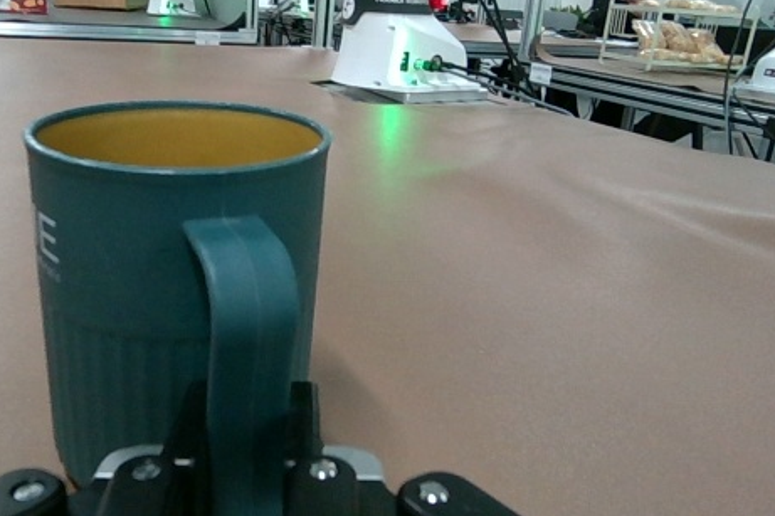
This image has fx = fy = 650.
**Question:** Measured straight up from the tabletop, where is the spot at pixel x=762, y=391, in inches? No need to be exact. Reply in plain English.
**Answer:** Its height is 0 inches.

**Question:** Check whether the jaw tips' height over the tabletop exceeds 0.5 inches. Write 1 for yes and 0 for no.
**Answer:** 1.

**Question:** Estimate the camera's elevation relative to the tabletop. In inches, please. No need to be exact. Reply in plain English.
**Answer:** The camera is at 5 inches.

